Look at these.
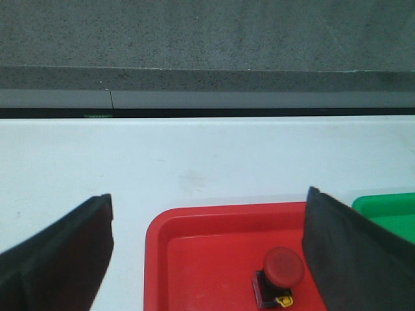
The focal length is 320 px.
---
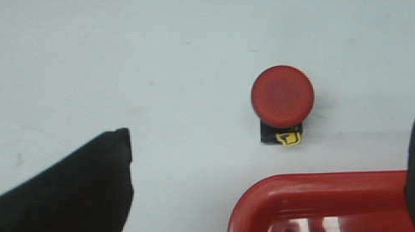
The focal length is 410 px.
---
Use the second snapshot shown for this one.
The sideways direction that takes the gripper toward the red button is right.
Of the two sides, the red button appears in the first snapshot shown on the right.
